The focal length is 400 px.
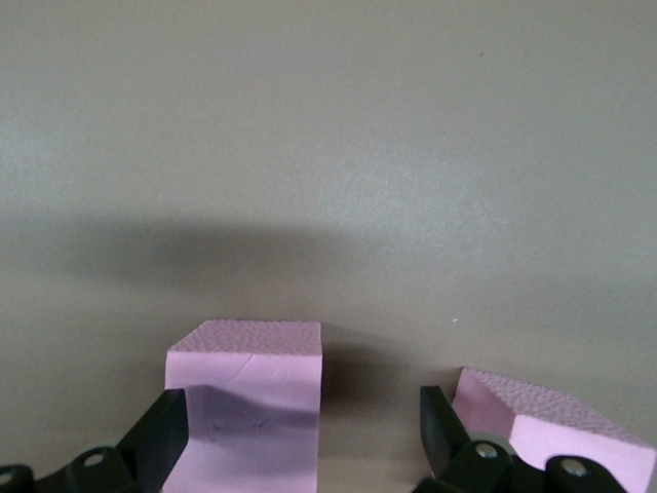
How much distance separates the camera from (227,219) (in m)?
0.20

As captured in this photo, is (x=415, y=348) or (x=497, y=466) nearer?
(x=497, y=466)

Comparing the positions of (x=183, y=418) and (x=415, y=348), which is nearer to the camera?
(x=183, y=418)

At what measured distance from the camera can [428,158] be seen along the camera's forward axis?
0.672ft

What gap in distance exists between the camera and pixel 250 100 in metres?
0.20

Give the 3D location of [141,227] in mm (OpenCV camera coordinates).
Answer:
(-97, -11, 202)

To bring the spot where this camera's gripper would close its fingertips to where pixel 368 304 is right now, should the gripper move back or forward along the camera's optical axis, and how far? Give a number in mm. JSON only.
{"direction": "forward", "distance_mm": 44}

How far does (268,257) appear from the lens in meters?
0.20

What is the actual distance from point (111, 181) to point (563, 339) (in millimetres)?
251

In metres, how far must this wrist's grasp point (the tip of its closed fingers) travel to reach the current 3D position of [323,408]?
0.05

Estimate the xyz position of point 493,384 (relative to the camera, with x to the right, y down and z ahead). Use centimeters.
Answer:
(7.8, 6.6, 19.0)

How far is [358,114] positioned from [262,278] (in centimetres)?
9.8

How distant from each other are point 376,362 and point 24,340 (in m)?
0.18

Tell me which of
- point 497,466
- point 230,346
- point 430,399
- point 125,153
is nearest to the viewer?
point 497,466

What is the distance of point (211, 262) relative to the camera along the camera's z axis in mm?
204

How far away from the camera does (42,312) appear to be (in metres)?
0.20

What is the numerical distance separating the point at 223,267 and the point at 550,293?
0.569 feet

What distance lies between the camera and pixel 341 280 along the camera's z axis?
0.21 m

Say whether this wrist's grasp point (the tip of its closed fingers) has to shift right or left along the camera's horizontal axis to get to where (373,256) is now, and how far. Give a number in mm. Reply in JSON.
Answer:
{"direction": "right", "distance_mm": 33}

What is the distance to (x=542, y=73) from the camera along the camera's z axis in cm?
20.4

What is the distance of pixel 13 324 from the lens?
20.1cm

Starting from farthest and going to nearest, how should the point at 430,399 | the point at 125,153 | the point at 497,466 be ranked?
1. the point at 125,153
2. the point at 430,399
3. the point at 497,466

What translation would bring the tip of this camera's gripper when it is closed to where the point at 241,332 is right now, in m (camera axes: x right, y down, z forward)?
(-0.030, -0.021, 0.019)

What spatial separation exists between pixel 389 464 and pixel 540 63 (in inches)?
8.90

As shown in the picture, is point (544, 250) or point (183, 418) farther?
point (544, 250)

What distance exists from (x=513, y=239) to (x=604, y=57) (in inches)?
4.16

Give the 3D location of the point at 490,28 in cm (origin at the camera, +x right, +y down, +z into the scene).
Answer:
(8.2, -11.3, 20.2)
